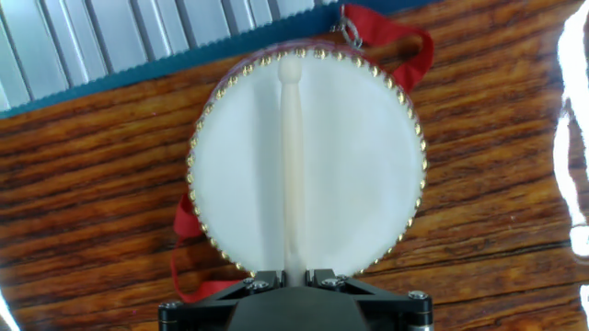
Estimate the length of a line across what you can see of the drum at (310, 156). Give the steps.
Actual span ≈ 16.0 cm
Endpoints: (190, 153), (425, 160)
Span in the image = √((425 - 190)² + (160 - 153)²) = 235 px
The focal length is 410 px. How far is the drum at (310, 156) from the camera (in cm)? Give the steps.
Distance from the camera = focal length × actual span / span in the image = 410 × 16.0 / 235 = 27.9 cm
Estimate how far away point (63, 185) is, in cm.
39.7
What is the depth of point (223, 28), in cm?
37.6
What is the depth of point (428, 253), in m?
0.41
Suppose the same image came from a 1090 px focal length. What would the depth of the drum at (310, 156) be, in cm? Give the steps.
Distance from the camera = focal length × actual span / span in the image = 1090 × 16.0 / 235 = 74.2 cm
